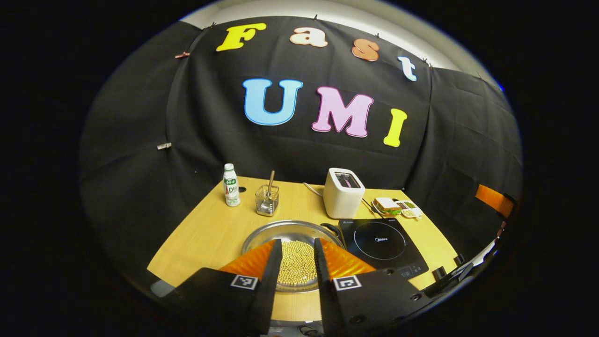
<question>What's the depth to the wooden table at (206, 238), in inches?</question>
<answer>15.2</answer>
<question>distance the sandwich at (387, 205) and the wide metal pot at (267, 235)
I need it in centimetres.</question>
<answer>52.8</answer>
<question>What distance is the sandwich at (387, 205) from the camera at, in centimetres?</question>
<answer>60.0</answer>
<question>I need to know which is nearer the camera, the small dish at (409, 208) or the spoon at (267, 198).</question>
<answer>spoon</answer>
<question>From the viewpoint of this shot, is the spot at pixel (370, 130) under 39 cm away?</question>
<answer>No</answer>
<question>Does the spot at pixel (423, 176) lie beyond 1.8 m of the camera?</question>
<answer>No</answer>
